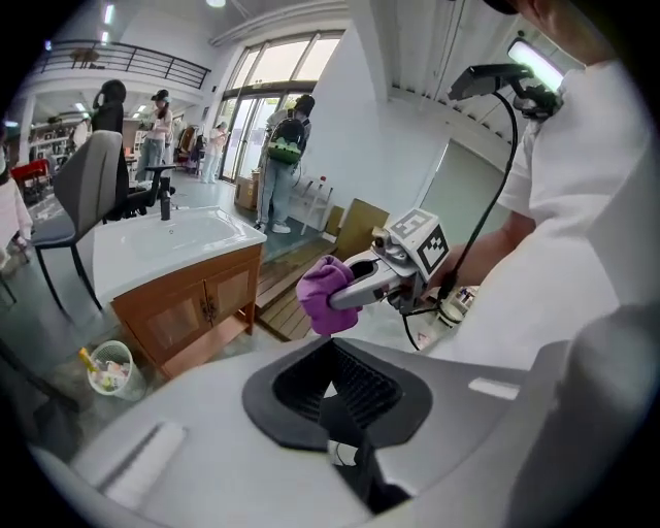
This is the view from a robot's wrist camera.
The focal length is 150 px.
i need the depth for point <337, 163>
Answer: Maybe 2.41 m.
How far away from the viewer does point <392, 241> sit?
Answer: Roughly 0.23 m from the viewpoint.
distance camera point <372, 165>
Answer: It's about 2.25 m away.
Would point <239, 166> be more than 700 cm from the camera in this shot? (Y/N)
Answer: N.
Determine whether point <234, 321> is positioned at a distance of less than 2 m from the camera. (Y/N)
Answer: Y.
